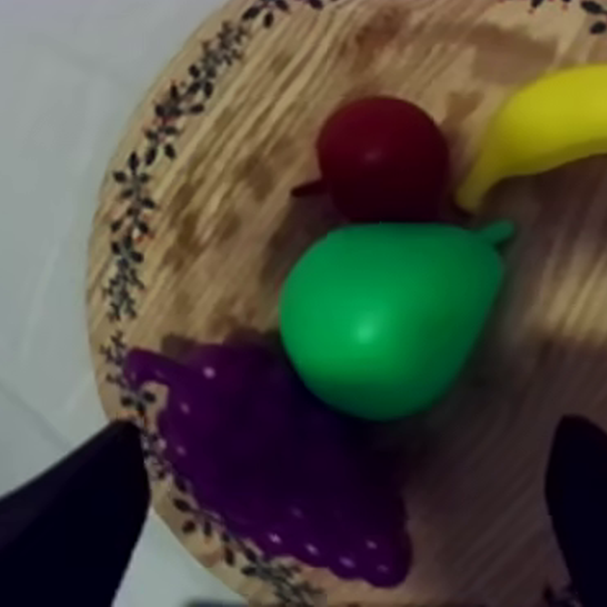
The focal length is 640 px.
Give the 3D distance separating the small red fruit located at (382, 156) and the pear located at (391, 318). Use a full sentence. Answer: The Euclidean distance from the small red fruit located at (382, 156) to the pear located at (391, 318) measures 0.057 meters.
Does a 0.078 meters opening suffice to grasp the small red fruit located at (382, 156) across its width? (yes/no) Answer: Yes.
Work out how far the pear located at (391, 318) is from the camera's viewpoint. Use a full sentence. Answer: Looking through the camera, the pear located at (391, 318) is about 0.200 meters away.
